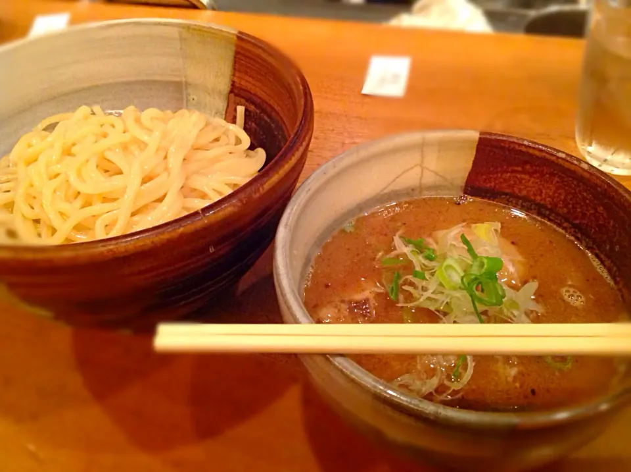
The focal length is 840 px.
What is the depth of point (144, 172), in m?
0.385
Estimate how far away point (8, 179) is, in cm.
39.6
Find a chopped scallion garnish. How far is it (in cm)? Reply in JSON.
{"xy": [482, 280], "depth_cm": 32.5}
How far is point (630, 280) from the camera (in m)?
0.335
